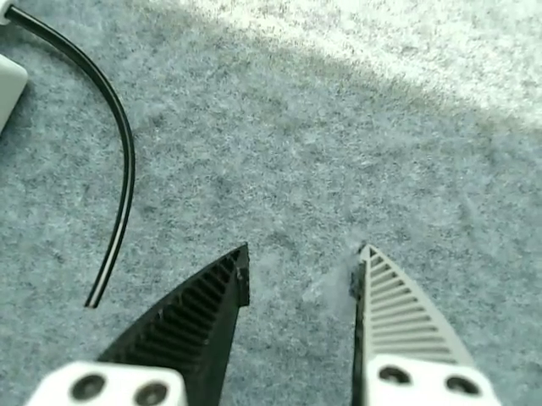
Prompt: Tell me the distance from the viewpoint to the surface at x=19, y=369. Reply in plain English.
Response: 15.4 cm from the camera.

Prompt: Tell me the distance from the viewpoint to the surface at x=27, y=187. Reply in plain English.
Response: 15.1 cm from the camera.

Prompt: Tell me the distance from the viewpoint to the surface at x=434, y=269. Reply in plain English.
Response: 15.8 cm from the camera.

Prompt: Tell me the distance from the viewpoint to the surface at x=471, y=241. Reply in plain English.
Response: 15.7 cm from the camera.

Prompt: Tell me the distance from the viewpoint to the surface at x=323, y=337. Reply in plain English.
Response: 15.7 cm from the camera.

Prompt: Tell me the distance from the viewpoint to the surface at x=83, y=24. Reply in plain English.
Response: 15.0 cm from the camera.

